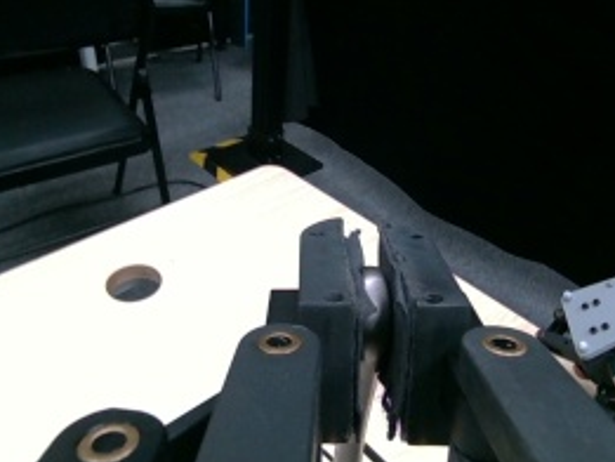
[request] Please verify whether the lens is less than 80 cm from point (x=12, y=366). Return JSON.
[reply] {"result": true}
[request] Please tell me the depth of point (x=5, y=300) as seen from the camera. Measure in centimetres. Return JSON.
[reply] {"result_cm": 44.8}
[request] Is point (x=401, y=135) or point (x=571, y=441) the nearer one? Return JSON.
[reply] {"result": "point (x=571, y=441)"}
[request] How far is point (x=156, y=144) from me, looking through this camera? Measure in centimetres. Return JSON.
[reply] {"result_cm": 119.8}
